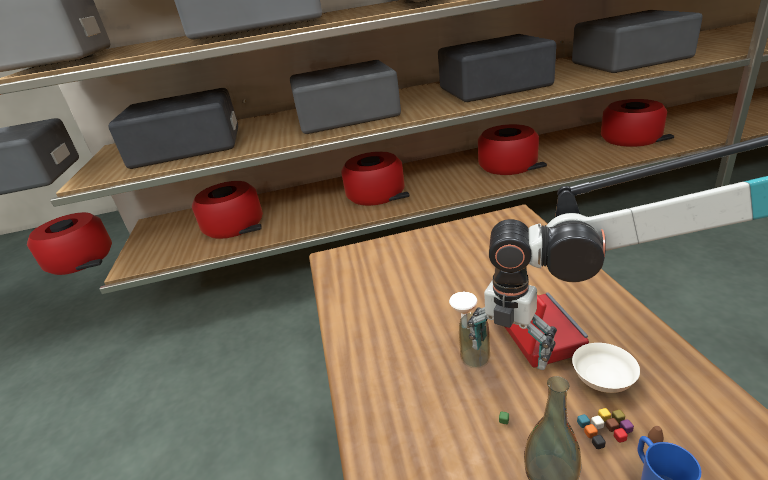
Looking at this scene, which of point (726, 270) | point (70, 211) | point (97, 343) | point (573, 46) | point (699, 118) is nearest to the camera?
point (726, 270)

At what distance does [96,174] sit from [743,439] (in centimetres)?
286.1

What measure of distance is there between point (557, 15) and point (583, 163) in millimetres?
1085

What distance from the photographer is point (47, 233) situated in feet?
8.819

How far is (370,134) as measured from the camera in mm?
2505

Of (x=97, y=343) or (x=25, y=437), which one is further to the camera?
(x=97, y=343)

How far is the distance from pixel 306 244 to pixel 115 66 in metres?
1.276

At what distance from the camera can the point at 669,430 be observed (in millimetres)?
1011

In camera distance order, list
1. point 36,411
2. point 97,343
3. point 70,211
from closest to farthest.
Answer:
point 36,411 → point 97,343 → point 70,211

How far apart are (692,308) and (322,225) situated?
6.789 ft

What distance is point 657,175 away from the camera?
12.228ft

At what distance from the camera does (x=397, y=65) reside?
316.9 centimetres

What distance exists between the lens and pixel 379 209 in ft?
9.518

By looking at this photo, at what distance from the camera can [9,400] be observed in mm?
2501

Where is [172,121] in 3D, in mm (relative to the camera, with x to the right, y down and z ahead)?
(-1093, -612, 2389)

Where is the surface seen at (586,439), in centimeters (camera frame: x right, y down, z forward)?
(44.6, 44.0, 101.9)

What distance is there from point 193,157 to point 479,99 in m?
1.648

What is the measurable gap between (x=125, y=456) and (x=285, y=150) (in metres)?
1.633

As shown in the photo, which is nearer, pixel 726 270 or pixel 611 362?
pixel 611 362

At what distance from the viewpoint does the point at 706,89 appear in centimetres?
379.3

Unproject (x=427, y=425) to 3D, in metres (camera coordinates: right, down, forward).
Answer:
(0.104, 0.443, 1.104)

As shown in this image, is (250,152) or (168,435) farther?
(250,152)

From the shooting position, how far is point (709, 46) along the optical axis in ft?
10.133
